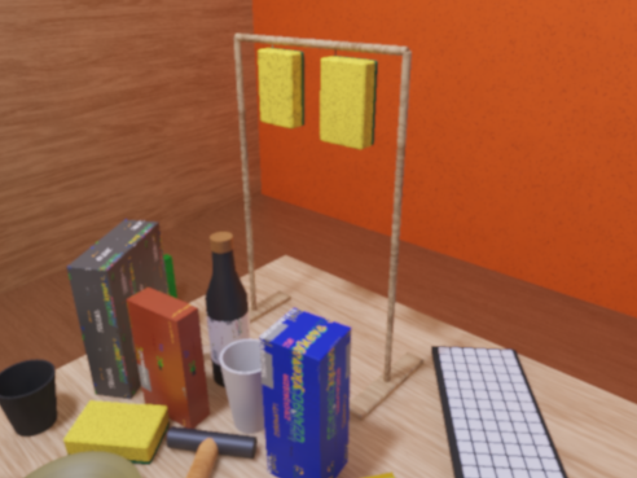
Operator: Camera distance of pixel (130, 334)?
A: 14.1 inches B: 29.5 inches C: 61.7 inches D: 6.7 inches
Robot: B: 29.5 inches
Operator: Estimate depth: pixel (20, 451).
A: 27.0 inches B: 13.1 inches
Robot: A: 27.0 inches
Operator: From where the camera sits, does the box @ (105, 301) lie nearer than pixel (400, 40)?
A: No B: Yes
Robot: B: Yes
Operator: Of pixel (451, 362) and the cup @ (30, 407), which sits deeper in the scene?
A: the cup @ (30, 407) B: pixel (451, 362)
Robot: B: pixel (451, 362)
Operator: What depth would a depth sensor at the camera report for the sponge @ (119, 430)?
A: 26.6 inches B: 49.4 inches C: 14.3 inches D: 91.7 inches
Robot: A: 26.6 inches
Operator: depth of pixel (567, 398)
A: 130.0 inches B: 30.5 inches C: 63.0 inches
Robot: B: 30.5 inches
Operator: I need the actual distance from the box @ (105, 301) to the sponge @ (119, 430), not the on-screen one.
A: 6.4 inches B: 9.4 inches
Robot: A: 6.4 inches
Operator: Tell me how far into the scene pixel (264, 325) sits, measured from the camera.
A: 53.3 inches B: 36.7 inches
Robot: B: 36.7 inches
